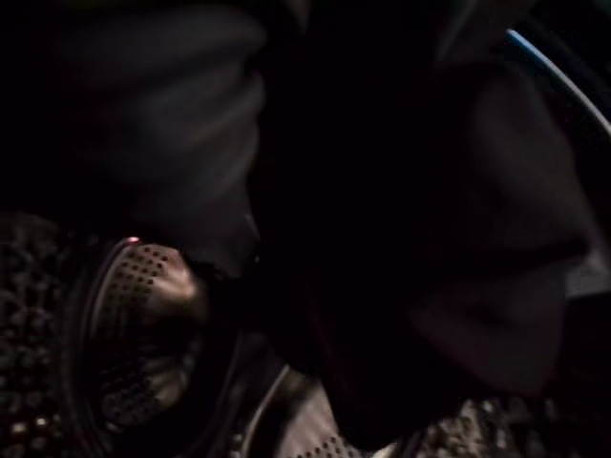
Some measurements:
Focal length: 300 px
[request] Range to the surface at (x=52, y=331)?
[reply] approx. 38.7 centimeters
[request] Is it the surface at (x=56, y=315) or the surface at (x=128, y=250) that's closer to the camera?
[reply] the surface at (x=56, y=315)
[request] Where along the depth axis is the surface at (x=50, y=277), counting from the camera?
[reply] approx. 39.7 centimeters
